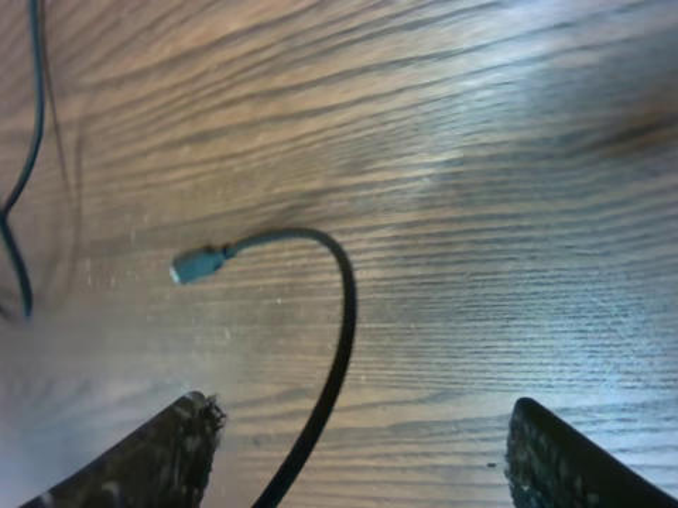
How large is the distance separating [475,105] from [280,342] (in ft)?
0.450

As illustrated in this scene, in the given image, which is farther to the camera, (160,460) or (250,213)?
(250,213)

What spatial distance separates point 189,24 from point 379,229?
0.106 metres

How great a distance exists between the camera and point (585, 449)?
0.068 metres

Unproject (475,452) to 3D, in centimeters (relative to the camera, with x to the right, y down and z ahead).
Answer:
(5.7, 8.3, 18.9)

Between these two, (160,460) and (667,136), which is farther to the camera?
(667,136)

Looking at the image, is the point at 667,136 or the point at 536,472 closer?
the point at 536,472

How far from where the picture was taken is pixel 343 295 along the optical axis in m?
0.190

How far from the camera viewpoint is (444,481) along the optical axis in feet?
0.666

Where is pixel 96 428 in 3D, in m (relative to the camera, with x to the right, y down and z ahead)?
(-0.172, 0.125, 0.337)

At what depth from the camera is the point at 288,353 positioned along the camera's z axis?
218 mm

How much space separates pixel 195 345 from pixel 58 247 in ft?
0.336

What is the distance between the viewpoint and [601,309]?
0.143 metres

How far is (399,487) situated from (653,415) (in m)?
0.119

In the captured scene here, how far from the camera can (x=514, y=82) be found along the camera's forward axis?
0.131 m

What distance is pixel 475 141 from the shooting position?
0.143 m

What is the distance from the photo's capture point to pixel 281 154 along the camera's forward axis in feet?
0.585

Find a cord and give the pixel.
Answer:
(343, 347)
